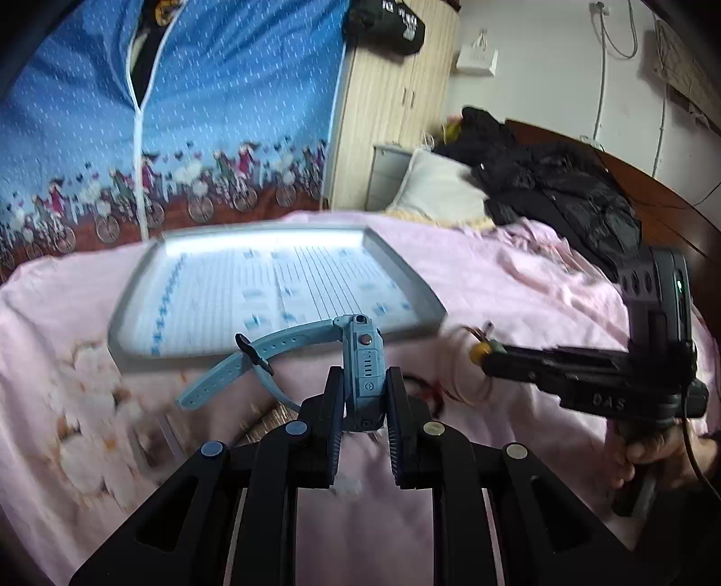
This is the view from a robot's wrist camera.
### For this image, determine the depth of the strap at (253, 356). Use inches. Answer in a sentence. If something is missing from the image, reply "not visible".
The strap at (253, 356) is at a depth of 5.8 inches.

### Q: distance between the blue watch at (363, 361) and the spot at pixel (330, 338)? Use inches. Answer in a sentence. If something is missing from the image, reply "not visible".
A string stretched from the blue watch at (363, 361) to the spot at pixel (330, 338) would measure 1.7 inches.

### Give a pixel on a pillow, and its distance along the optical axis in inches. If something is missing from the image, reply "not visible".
(440, 189), 33.1 inches

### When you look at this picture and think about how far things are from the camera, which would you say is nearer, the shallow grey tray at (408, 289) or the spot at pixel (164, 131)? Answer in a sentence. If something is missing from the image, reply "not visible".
Depth-wise, of the shallow grey tray at (408, 289) and the spot at pixel (164, 131), the nearer is the shallow grey tray at (408, 289).

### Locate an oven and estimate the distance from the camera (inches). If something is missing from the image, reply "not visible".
not visible

